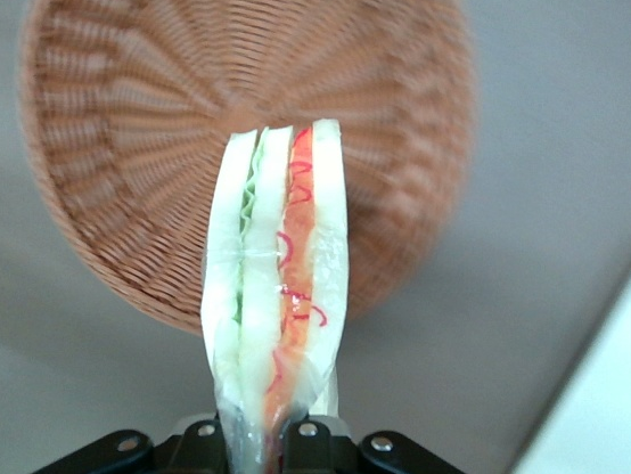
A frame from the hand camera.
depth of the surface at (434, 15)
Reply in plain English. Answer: 24.4 cm or so.
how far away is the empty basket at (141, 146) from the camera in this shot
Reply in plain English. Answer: That's 33.1 cm.
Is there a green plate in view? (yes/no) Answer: No.
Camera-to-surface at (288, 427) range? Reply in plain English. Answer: Looks like 11.7 cm.
